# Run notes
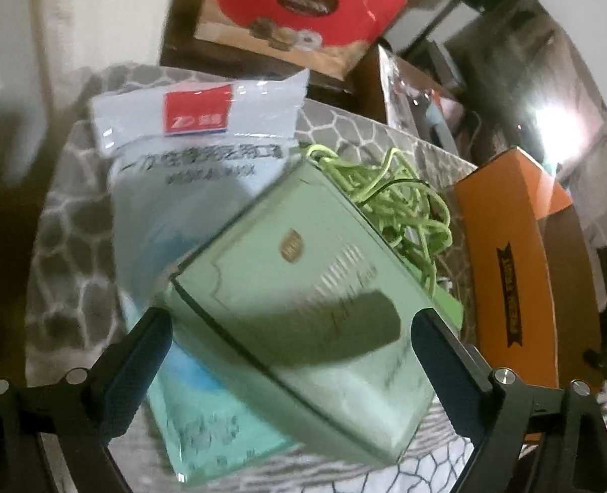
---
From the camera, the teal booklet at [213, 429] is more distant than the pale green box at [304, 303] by 0.041 meters.
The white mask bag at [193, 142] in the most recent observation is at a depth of 0.179 meters.
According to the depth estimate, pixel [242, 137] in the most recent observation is 0.198 meters from the camera.
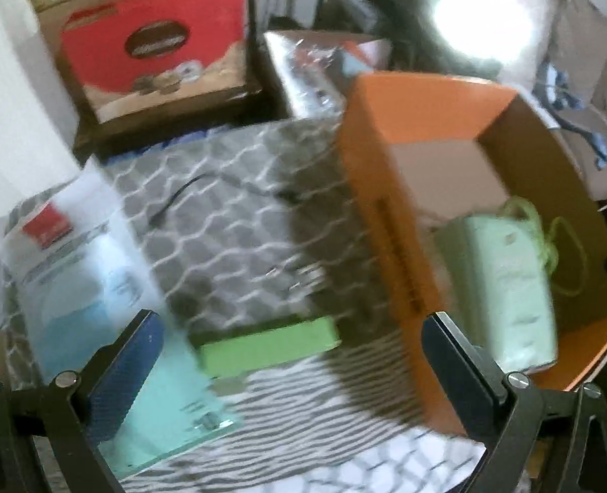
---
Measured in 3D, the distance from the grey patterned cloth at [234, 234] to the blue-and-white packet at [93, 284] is 0.128 meters.
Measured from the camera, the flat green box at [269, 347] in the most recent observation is 0.206 meters away.
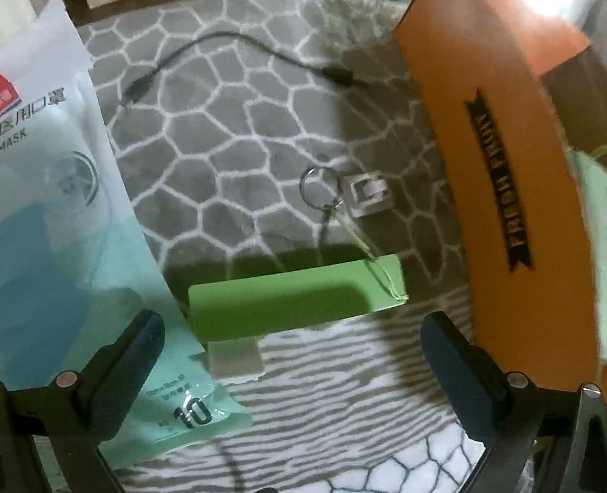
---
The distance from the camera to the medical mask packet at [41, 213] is 0.109 meters.
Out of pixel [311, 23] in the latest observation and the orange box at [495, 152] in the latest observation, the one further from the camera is pixel [311, 23] in the latest observation.
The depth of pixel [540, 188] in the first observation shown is 0.306 meters.
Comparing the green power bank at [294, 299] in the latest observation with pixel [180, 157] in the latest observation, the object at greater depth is pixel [180, 157] in the latest observation.
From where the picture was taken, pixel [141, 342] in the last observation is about 0.089 meters away.
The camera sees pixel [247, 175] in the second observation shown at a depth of 0.280 meters.
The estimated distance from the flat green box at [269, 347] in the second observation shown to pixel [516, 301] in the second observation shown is 0.175 meters.
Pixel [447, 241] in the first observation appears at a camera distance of 0.220 meters.
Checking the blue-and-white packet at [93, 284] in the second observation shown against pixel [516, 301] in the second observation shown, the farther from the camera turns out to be the blue-and-white packet at [93, 284] in the second observation shown.
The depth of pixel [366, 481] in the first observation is 0.180 meters.
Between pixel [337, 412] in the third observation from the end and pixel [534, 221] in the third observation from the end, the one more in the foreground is pixel [337, 412] in the third observation from the end.
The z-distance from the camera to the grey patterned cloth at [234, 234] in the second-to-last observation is 0.258 meters.
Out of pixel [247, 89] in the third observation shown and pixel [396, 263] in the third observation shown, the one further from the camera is pixel [247, 89] in the third observation shown.
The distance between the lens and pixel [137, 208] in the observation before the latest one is 0.254 meters.
